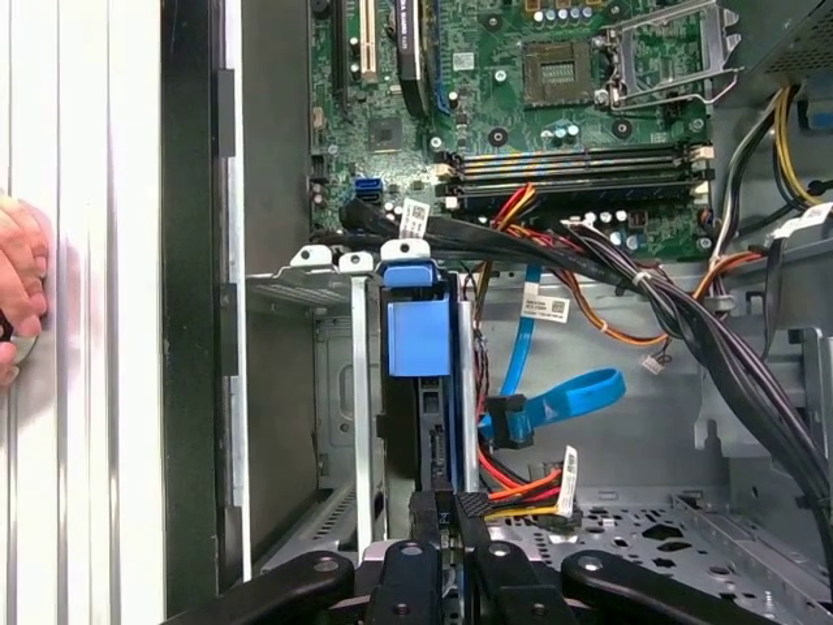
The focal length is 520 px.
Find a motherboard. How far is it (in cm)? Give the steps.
Position in the image: (452, 103)
Endpoints: (313, 130), (708, 130)
Apparent size = 708 - 313 = 395 px
Physical size ≈ 24.3 cm
Distance from the camera = focal length · physical size / apparent size = 520 · 24.3 / 395 = 32.0 cm
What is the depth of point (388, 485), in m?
0.18
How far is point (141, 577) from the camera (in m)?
0.35
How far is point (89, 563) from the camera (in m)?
0.36
